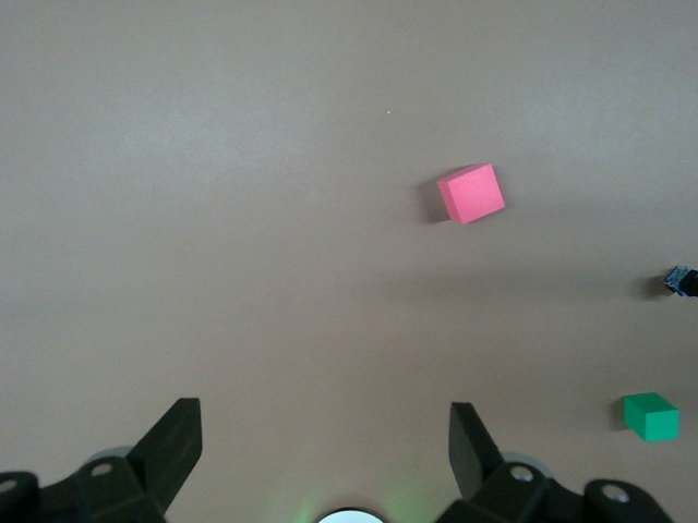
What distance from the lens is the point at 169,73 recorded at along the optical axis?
1.821 ft

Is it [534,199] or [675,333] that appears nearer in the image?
[534,199]

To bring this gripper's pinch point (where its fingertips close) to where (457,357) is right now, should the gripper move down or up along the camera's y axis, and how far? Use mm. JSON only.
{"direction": "down", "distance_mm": 79}

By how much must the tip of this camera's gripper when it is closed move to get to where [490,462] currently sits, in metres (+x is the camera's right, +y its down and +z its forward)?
(0.048, -0.009, -0.050)

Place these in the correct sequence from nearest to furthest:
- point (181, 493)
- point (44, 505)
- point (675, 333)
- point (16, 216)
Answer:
1. point (44, 505)
2. point (16, 216)
3. point (675, 333)
4. point (181, 493)

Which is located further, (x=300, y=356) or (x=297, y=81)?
(x=300, y=356)

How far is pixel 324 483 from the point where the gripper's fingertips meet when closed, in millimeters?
614

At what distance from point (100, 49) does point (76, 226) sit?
24.1 centimetres

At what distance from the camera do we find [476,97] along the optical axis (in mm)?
568

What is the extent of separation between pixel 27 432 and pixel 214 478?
304mm

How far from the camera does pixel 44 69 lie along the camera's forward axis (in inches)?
21.70

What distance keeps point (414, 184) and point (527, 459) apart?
48.9cm

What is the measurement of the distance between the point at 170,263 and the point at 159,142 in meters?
0.170

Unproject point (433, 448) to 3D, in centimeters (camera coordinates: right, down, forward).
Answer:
(13.2, 29.7, 68.7)

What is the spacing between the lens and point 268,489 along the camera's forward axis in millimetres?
700

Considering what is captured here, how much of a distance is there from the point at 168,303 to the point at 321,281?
0.755ft

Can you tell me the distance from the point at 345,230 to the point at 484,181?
200 millimetres

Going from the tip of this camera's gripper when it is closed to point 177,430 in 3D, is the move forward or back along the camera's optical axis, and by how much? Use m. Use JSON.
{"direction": "back", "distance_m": 0.034}

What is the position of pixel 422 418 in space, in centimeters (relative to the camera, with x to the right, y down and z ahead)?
(11.2, 24.4, 67.4)

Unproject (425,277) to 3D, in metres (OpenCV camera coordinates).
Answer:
(0.108, 0.016, 0.622)

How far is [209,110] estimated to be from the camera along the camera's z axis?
0.566 metres

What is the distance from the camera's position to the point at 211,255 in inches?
24.05

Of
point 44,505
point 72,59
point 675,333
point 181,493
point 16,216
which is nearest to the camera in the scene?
point 44,505

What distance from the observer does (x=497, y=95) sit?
1.863ft

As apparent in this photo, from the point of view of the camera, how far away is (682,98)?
22.51 inches

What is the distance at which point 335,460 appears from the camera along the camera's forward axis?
689 millimetres

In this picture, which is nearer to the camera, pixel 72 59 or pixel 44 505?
pixel 44 505
